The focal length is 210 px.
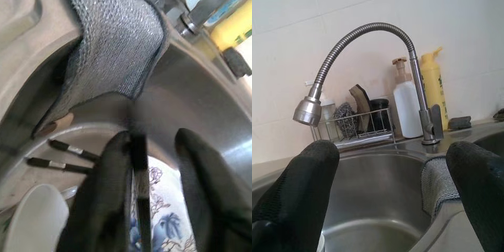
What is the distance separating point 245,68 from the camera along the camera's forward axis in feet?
1.101

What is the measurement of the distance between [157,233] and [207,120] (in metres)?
0.169

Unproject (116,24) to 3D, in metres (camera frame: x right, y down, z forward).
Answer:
(-0.006, -0.068, 0.142)

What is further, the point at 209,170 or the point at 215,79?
the point at 215,79

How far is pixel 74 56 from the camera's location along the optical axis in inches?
4.50

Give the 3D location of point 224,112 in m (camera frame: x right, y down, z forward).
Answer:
(0.142, -0.019, 0.298)

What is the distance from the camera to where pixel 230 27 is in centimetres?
31.9

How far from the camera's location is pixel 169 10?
0.277 meters

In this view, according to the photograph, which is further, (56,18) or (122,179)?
(56,18)

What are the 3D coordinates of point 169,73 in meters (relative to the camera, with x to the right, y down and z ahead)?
(0.052, -0.063, 0.252)

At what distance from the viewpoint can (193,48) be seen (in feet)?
0.832

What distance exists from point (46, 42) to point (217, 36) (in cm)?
32.1

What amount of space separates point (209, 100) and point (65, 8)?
23.3 cm

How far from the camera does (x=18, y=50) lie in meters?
0.080

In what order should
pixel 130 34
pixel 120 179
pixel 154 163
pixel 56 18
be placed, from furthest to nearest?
1. pixel 154 163
2. pixel 130 34
3. pixel 56 18
4. pixel 120 179

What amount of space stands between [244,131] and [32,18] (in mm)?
304

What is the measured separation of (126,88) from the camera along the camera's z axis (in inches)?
8.35

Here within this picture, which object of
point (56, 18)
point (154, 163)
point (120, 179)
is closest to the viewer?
point (120, 179)

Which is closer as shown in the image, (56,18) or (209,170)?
(209,170)

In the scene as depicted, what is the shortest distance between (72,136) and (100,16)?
8.65 inches

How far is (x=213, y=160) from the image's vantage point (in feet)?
0.234

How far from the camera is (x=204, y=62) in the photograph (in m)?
0.268

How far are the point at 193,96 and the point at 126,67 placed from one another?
0.451ft
